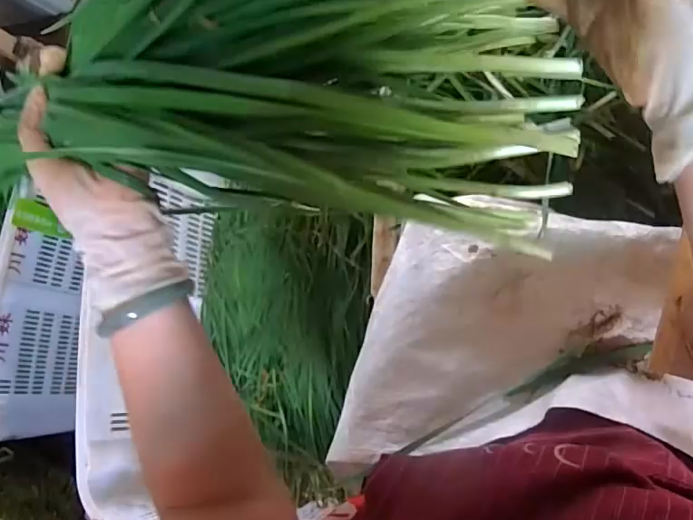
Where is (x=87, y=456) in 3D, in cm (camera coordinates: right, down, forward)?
(-38.3, 28.0, 70.6)

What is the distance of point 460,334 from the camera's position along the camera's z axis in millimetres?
436

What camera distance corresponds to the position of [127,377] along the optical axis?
1.015 feet

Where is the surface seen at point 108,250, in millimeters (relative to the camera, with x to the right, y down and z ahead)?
(-139, -4, 303)

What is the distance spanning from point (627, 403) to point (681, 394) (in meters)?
0.05

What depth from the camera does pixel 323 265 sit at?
2.646 ft

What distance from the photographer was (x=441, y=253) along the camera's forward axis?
457 millimetres

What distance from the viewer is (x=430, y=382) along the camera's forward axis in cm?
43.2

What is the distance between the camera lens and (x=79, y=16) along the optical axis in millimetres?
268

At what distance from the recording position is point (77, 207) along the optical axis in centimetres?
29.7

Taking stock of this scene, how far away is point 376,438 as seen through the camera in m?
0.43

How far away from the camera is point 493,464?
26.9cm

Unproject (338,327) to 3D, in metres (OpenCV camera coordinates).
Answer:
(-0.013, 0.096, 0.787)

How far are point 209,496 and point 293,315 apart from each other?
20.88 inches
